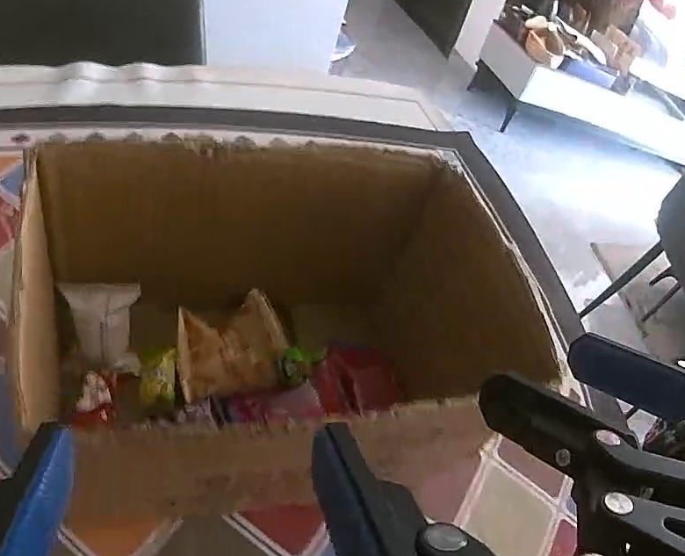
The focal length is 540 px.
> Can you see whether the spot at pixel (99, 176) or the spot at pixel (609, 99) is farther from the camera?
the spot at pixel (609, 99)
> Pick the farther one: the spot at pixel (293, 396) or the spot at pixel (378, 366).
the spot at pixel (378, 366)
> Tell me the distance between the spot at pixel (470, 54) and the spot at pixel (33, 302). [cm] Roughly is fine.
approx. 278 centimeters
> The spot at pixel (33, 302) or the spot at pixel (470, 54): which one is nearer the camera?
the spot at pixel (33, 302)
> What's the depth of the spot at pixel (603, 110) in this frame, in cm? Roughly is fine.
approx. 240 centimeters
